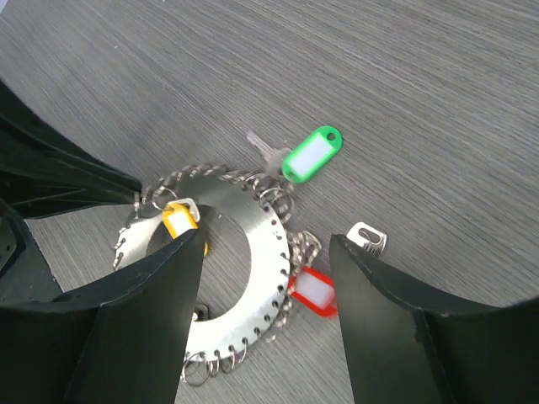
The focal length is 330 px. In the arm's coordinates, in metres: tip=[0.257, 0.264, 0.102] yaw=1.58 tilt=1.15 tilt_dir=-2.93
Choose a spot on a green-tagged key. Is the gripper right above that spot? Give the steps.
Green-tagged key: at (322, 143)
Where the gripper would land: (316, 254)
Error right in the picture ≈ 0.010 m
Error up in the picture ≈ 0.075 m
Picture right, in the arm's axes = (cos(yaw), sin(yaw)) = (cos(1.58), sin(1.58)) = (-0.009, 1.000)
Picture up, in the arm's axes = (-sin(yaw), cos(yaw)) = (-1.000, -0.009)
Move = error right × picture right + error up × picture up = 0.010 × (-0.009, 1.000) + 0.075 × (-1.000, -0.009) = (-0.075, 0.009) m
Target = tip + move = (0.257, 0.264) + (-0.075, 0.009) = (0.182, 0.273) m
Length of the move = √((-0.075)² + 0.009²) = 0.076 m
Lined up (within 0.02 m)? 0.076 ≥ 0.02, so no
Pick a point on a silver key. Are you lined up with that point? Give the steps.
Silver key: at (274, 156)
Where the gripper would land: (316, 254)
Error right in the picture ≈ -0.030 m
Error up in the picture ≈ 0.074 m
Picture right, in the arm's axes = (cos(yaw), sin(yaw)) = (cos(1.58), sin(1.58)) = (-0.009, 1.000)
Picture up, in the arm's axes = (-sin(yaw), cos(yaw)) = (-1.000, -0.009)
Move = error right × picture right + error up × picture up = -0.030 × (-0.009, 1.000) + 0.074 × (-1.000, -0.009) = (-0.074, -0.031) m
Target = tip + move = (0.257, 0.264) + (-0.074, -0.031) = (0.183, 0.233) m
Length of the move = √((-0.074)² + (-0.031)²) = 0.080 m
Lined up (within 0.02 m)? 0.080 ≥ 0.02, so no
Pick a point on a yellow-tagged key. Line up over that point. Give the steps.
Yellow-tagged key: at (178, 220)
Where the gripper would land: (316, 254)
Error right in the picture ≈ -0.097 m
Error up in the picture ≈ 0.025 m
Picture right, in the arm's axes = (cos(yaw), sin(yaw)) = (cos(1.58), sin(1.58)) = (-0.009, 1.000)
Picture up, in the arm's axes = (-sin(yaw), cos(yaw)) = (-1.000, -0.009)
Move = error right × picture right + error up × picture up = -0.097 × (-0.009, 1.000) + 0.025 × (-1.000, -0.009) = (-0.024, -0.097) m
Target = tip + move = (0.257, 0.264) + (-0.024, -0.097) = (0.233, 0.167) m
Length of the move = √((-0.024)² + (-0.097)²) = 0.100 m
Lined up before the move (within 0.02 m)? 0.100 ≥ 0.02, so no
